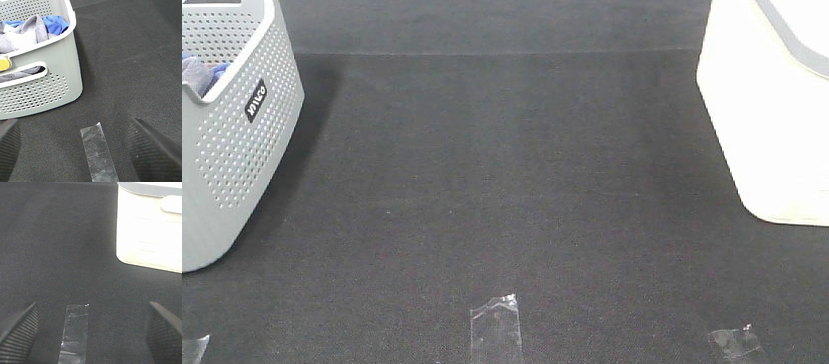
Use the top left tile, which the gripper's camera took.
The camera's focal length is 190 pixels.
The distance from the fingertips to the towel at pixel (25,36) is 37.5 centimetres.
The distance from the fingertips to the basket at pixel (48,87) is 25.9 centimetres.
